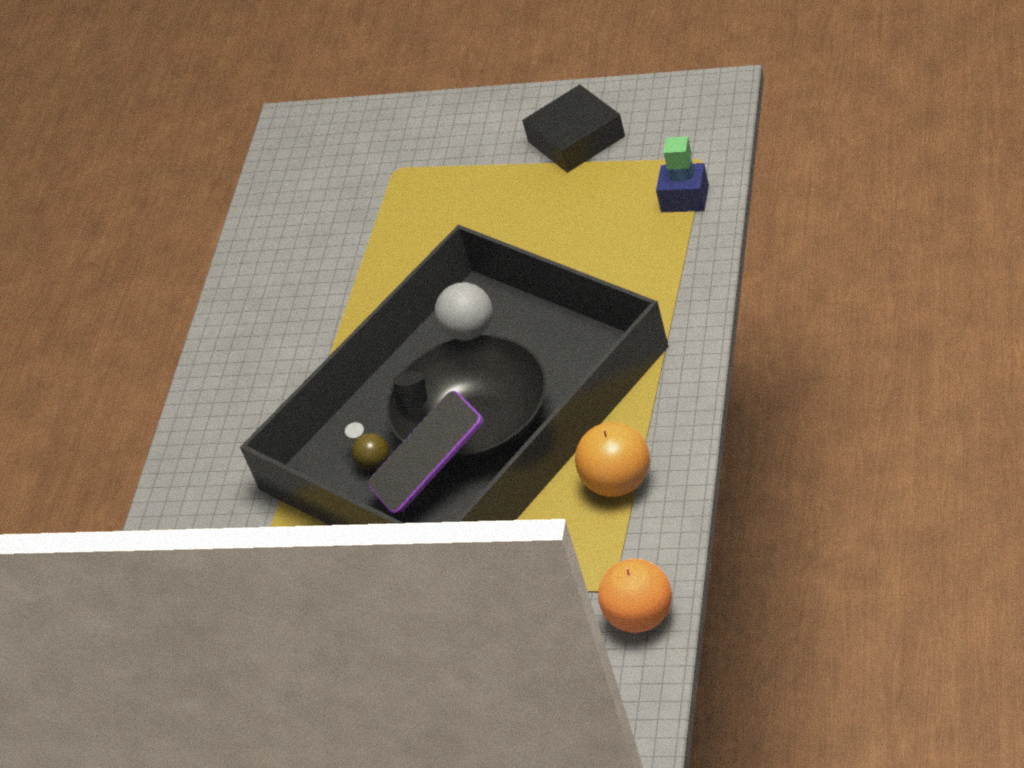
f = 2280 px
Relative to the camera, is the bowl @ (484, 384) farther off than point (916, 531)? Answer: no
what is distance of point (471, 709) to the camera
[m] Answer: About 1.94 metres from the camera.
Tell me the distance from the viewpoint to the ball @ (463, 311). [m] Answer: It's about 2.59 metres away.
